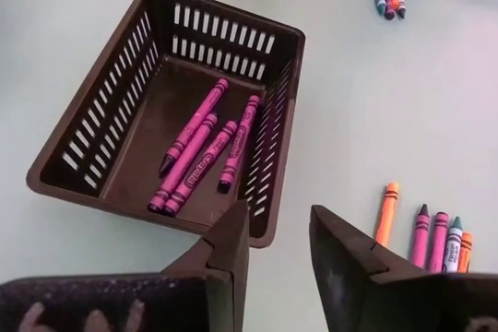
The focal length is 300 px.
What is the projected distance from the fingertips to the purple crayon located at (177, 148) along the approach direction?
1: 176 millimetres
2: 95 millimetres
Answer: 2
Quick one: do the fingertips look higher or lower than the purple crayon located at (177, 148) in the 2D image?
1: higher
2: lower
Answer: 2
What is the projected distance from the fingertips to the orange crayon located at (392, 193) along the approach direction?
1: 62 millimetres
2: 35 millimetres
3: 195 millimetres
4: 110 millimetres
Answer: 4
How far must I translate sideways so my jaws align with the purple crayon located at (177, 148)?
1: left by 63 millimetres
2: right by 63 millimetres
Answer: 1
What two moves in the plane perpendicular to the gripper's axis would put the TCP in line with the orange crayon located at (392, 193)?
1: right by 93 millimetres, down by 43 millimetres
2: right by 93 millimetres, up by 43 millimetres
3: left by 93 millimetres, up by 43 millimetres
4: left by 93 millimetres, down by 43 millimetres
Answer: 1
